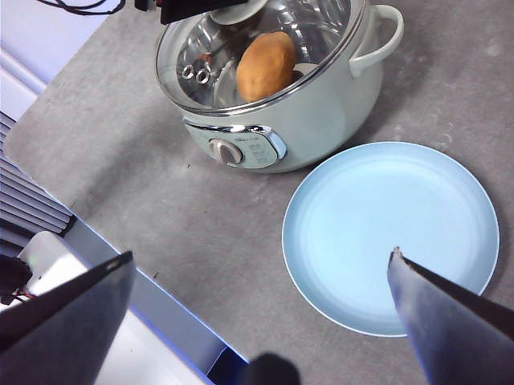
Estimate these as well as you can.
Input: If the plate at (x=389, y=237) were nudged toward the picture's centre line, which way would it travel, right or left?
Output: Left.
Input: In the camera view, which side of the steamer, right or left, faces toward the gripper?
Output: Left.
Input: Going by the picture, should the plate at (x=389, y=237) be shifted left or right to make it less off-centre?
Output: Left.
